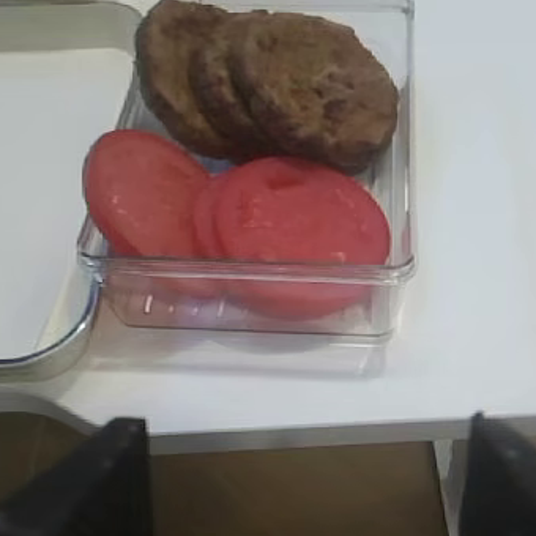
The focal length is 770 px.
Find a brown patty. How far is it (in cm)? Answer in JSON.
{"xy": [320, 95], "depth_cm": 37.4}
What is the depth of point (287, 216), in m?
0.34
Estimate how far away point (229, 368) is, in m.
0.33
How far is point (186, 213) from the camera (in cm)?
33.7
